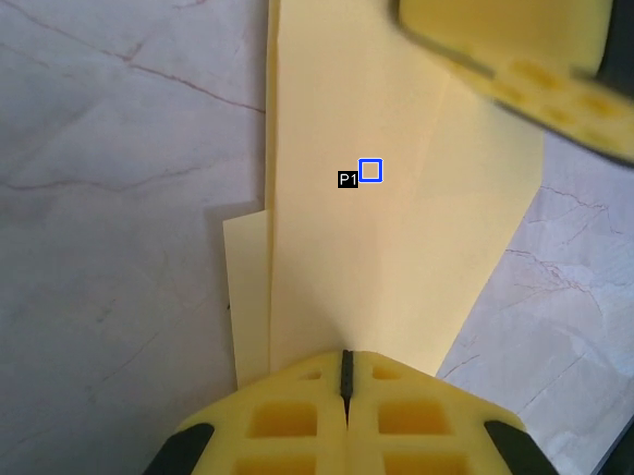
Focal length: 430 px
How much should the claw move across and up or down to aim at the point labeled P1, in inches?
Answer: In the wrist camera view, aligning the jaws with the point labeled P1 takes a move of 0.2 inches to the right and 1.6 inches up.
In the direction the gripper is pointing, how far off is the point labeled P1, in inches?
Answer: Projected onto the approach axis, the distance from the fingertips to the point labeled P1 comes to 0.6 inches.
